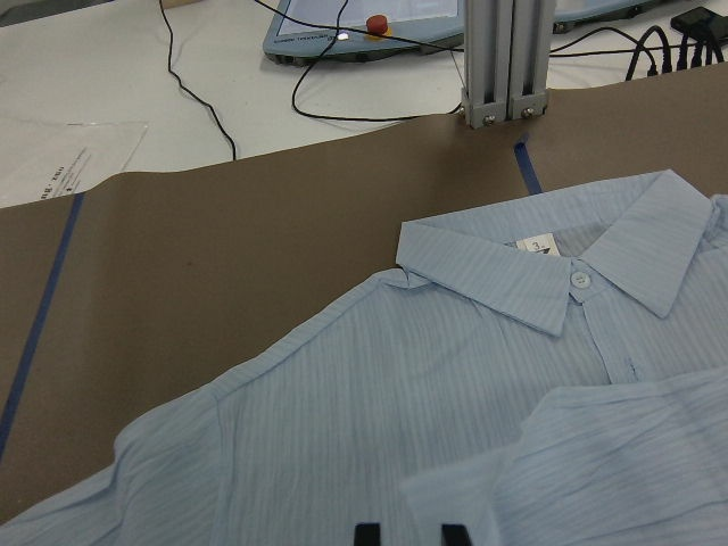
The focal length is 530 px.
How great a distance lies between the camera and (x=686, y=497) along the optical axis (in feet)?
0.87

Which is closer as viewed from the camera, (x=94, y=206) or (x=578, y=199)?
(x=578, y=199)

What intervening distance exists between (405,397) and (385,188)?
18.5 cm

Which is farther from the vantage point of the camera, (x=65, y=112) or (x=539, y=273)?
(x=65, y=112)

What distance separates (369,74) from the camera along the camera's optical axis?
0.72 m

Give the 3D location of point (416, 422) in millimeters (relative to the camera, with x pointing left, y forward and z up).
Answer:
(-31, 312, -90)

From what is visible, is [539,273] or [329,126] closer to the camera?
[539,273]

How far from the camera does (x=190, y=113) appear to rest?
73.7cm

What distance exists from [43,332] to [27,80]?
67.9 cm

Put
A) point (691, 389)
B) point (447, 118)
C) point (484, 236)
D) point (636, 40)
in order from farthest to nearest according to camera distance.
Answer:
point (636, 40), point (447, 118), point (484, 236), point (691, 389)

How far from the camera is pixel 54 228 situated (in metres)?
0.47

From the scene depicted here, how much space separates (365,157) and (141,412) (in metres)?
0.27

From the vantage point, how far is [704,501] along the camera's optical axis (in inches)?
10.34

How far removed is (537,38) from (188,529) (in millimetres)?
408

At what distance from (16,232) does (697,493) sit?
1.815ft

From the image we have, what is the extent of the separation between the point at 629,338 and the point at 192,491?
278 mm

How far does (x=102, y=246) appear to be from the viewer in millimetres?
450

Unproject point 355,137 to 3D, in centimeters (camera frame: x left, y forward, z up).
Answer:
(0.9, 48.1, 12.3)

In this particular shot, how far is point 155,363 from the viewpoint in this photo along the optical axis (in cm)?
36.9

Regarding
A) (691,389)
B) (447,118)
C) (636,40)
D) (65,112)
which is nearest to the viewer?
(691,389)

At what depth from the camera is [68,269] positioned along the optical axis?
0.44 meters

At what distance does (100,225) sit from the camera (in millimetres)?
466

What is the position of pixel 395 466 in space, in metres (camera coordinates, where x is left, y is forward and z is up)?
(-0.017, 0.299, -0.111)
